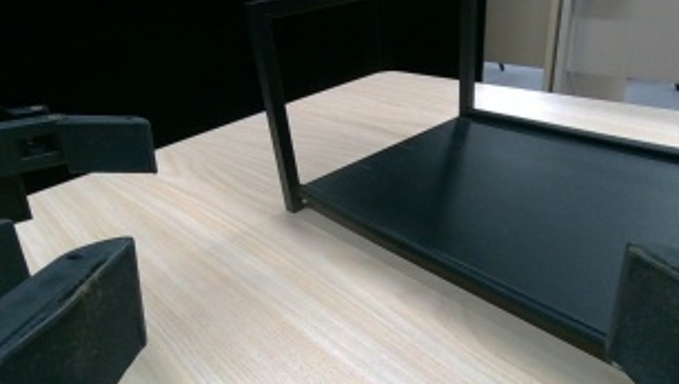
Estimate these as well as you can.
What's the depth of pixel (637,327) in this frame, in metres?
Approximately 0.085 m.
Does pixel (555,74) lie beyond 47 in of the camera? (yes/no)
Yes.
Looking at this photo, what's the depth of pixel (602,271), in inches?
Approximately 11.0 in.
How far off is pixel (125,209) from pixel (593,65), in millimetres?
Approximately 1584 mm.
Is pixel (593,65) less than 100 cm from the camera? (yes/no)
No.
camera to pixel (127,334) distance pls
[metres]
Approximately 0.086 m.
